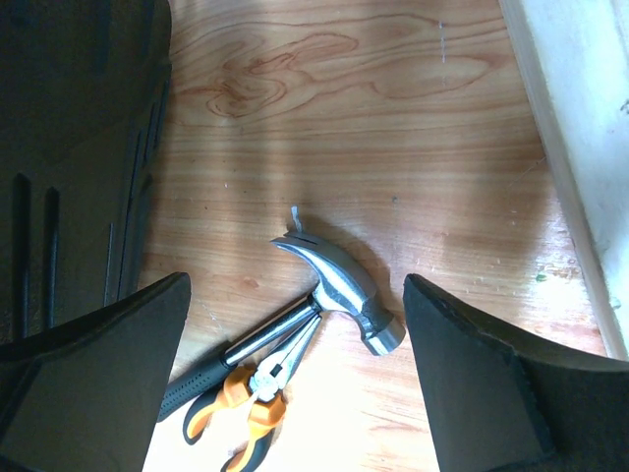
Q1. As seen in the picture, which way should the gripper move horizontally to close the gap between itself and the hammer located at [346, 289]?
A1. Right

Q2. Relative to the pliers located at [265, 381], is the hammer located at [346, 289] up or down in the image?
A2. Up

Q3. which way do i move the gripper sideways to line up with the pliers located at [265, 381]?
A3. Left

